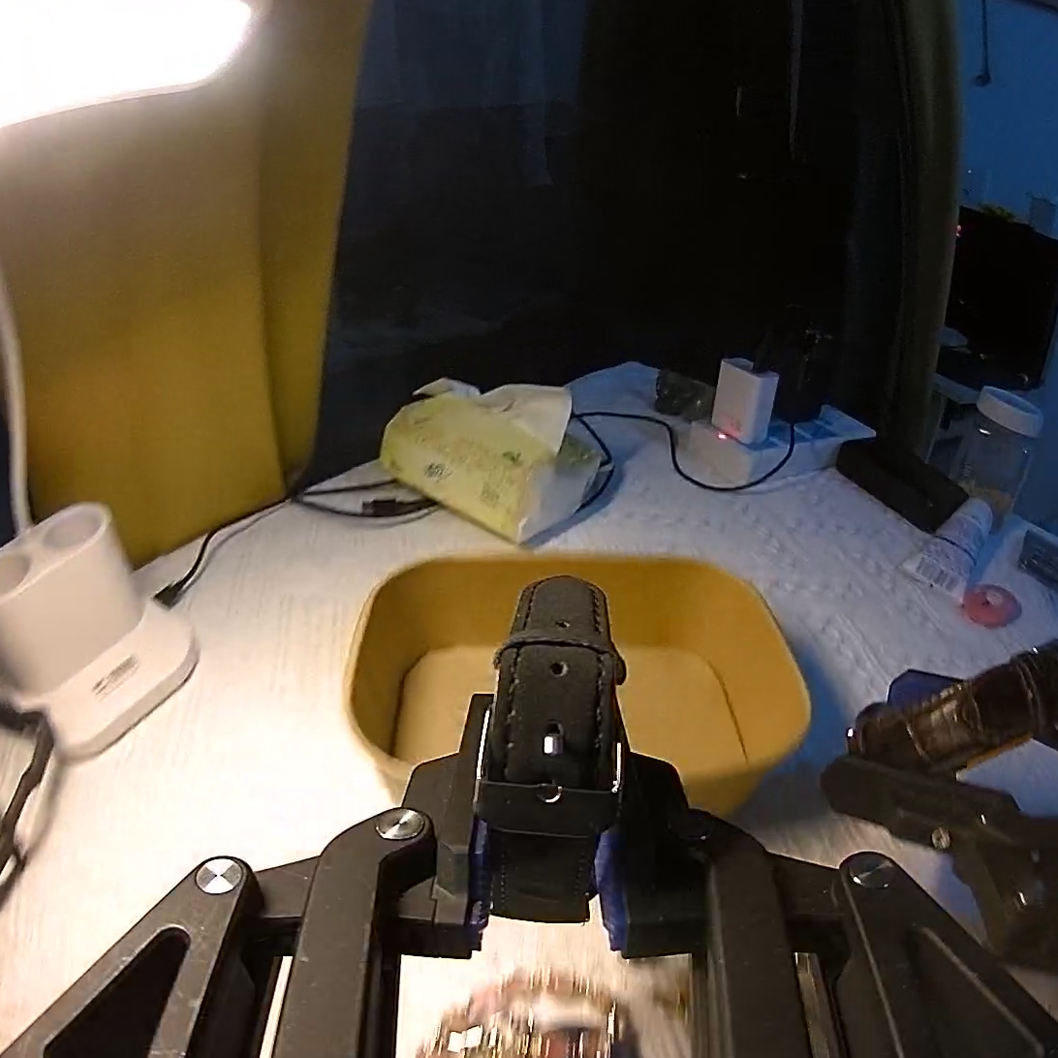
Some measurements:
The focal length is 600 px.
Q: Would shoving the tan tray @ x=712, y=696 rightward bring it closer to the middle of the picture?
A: no
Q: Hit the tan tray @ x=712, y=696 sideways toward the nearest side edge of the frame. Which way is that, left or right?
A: right
